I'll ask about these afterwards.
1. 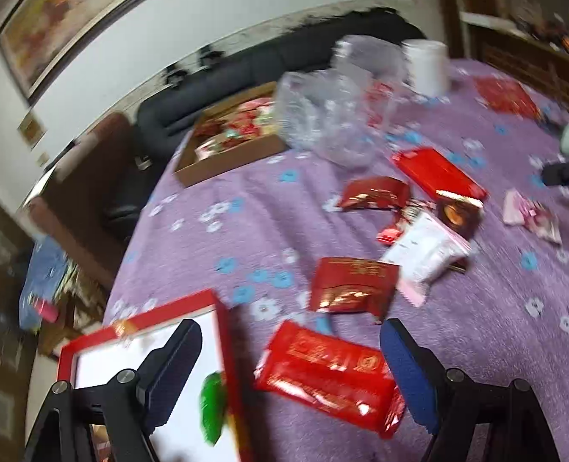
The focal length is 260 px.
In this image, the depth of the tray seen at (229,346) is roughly 193 millimetres.
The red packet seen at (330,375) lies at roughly 155 millimetres from the camera.
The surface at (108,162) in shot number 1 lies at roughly 1257 millimetres from the camera.
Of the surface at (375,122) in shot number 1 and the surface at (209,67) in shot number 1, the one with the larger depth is the surface at (209,67) in shot number 1.
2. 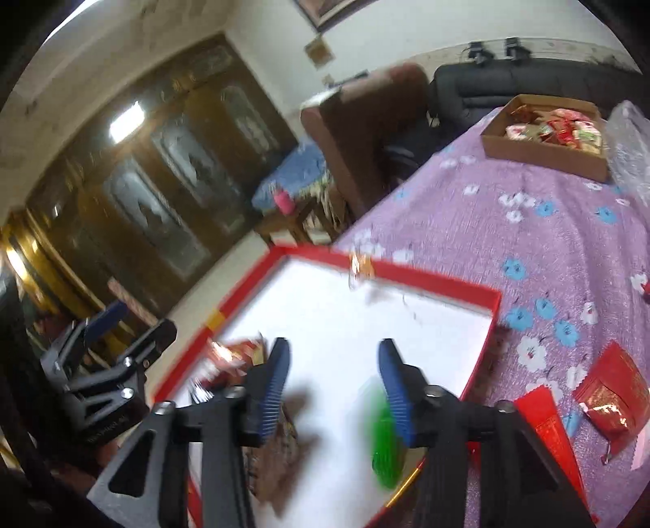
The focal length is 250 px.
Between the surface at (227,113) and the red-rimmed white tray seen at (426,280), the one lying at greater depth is the surface at (227,113).
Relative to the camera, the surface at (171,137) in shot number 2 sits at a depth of 2070 millimetres.
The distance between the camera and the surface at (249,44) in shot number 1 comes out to 1320 millimetres.
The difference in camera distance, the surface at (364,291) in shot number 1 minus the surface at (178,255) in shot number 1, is -133 millimetres.
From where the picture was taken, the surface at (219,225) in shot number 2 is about 2777 millimetres away.
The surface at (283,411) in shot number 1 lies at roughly 159 millimetres from the camera.
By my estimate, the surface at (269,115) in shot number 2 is 2633 millimetres from the camera.
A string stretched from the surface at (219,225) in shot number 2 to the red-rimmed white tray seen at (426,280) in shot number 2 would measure 3041 millimetres.
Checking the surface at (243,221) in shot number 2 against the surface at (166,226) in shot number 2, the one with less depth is the surface at (166,226) in shot number 2.
